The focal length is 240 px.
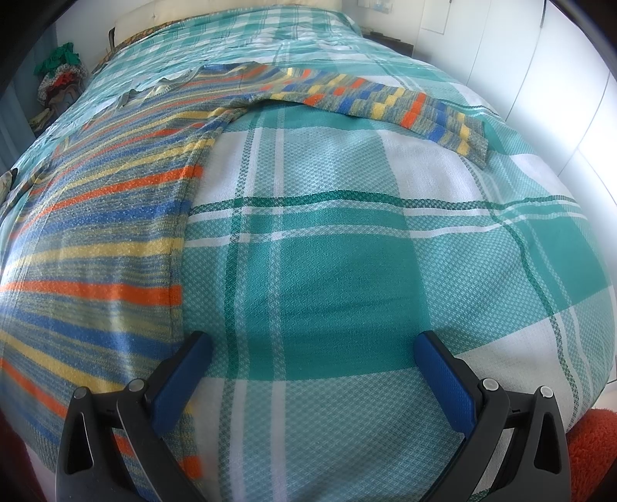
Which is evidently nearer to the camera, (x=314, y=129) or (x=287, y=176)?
(x=287, y=176)

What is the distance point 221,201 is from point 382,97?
18.7 cm

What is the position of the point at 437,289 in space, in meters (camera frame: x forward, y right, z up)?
(0.094, 0.055, -0.011)

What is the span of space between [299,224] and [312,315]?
1.77 inches

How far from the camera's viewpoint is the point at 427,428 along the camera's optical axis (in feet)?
0.220

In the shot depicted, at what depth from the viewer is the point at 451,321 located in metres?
0.087

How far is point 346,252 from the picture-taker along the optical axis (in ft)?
0.340

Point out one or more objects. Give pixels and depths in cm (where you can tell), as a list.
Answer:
- sweater (96,232)
- bedspread (347,251): 10.4 cm

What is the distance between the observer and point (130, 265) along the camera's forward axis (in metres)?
0.095

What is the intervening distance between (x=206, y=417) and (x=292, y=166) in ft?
0.441

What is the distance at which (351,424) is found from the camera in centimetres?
6.9

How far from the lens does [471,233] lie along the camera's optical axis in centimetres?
11.1

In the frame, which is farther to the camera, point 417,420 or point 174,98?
point 174,98

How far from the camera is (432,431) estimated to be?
0.217 feet

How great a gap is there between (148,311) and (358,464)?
104mm

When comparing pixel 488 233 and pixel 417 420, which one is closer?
pixel 417 420

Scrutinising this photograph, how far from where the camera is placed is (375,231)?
0.361 ft

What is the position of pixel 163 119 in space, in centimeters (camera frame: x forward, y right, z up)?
(17.4, -15.3, 14.9)
